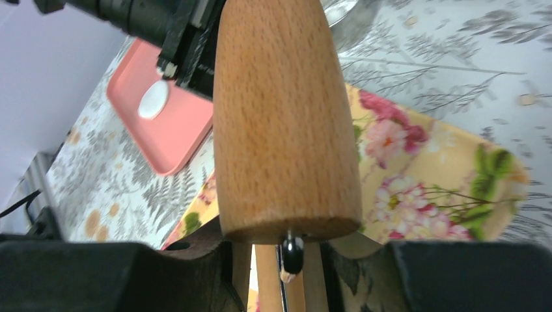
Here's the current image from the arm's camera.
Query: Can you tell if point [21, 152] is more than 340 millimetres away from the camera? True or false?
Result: True
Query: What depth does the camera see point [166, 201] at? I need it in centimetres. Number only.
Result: 33.5
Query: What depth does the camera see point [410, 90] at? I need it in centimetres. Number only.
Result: 21.6
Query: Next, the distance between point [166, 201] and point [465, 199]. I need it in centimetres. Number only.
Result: 29.9
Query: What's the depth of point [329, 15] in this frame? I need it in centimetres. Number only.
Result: 28.4
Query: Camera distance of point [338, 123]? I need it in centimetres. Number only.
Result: 6.7
